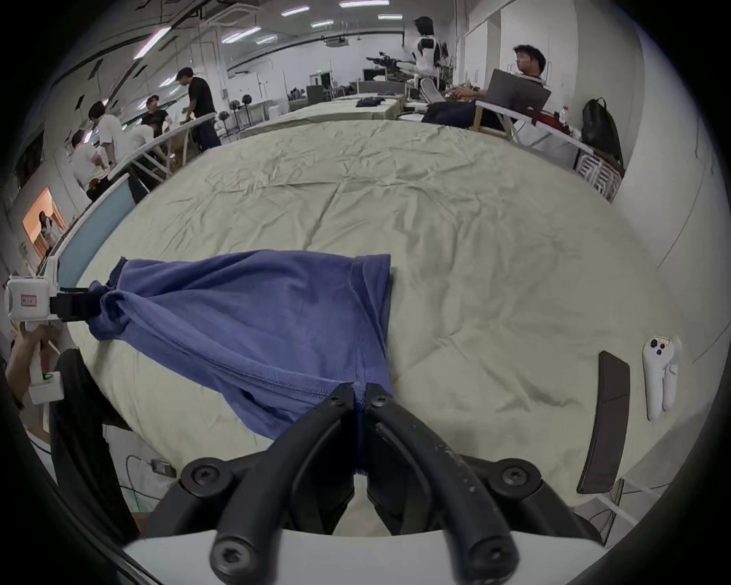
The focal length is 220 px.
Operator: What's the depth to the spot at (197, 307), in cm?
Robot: 18.6 cm or so.
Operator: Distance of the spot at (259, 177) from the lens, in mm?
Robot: Around 410 mm.
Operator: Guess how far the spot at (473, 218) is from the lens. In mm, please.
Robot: Roughly 278 mm from the viewpoint.
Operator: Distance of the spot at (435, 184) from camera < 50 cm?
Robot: yes
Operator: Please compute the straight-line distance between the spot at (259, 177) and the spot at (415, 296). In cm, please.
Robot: 44.5 cm or so.
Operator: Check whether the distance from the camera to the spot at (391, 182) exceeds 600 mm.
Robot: no
